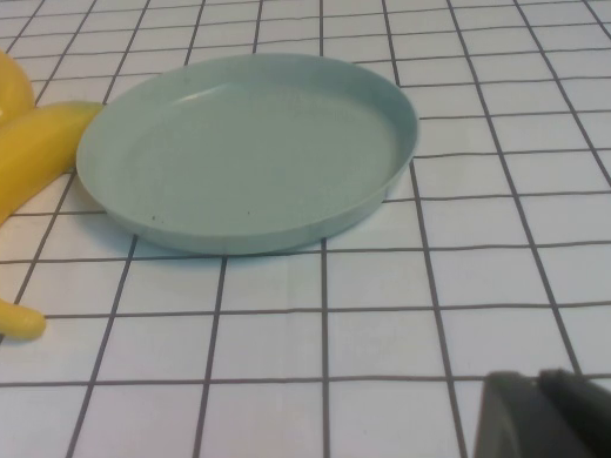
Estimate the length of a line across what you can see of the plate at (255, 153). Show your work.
Real size ≈ 18.0 cm
Opposite edges: (78, 164), (414, 145)
Size in pixels = √((414 - 78)² + (164 - 145)²) = 337 px
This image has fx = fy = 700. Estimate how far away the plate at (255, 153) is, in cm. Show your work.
Depth = focal length × real size / size in pixels = 700 × 18.0 / 337 = 37.4 cm
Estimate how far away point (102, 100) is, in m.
0.474
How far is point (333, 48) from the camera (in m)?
0.506
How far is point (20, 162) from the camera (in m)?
0.371
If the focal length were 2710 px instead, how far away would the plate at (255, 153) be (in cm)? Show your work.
Depth = focal length × real size / size in pixels = 2710 × 18.0 / 337 = 144.7 cm
